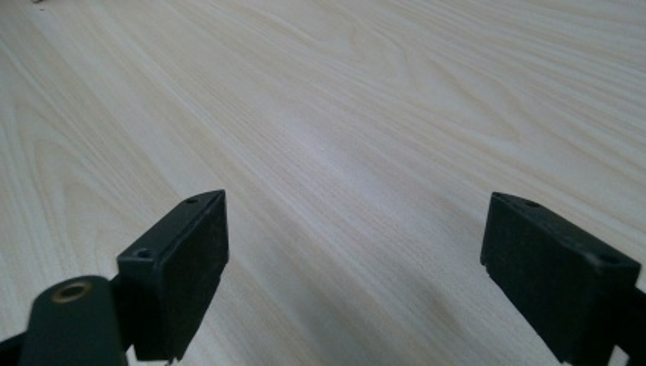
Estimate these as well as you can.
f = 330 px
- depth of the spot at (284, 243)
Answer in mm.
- approximately 140 millimeters
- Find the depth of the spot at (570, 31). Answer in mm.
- approximately 193 millimeters
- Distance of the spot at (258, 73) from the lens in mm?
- approximately 197 millimeters
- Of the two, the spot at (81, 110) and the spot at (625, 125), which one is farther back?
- the spot at (81, 110)
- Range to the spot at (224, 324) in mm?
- approximately 125 millimeters
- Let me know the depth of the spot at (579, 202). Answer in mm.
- approximately 138 millimeters
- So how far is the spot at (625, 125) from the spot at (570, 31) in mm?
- approximately 72 millimeters
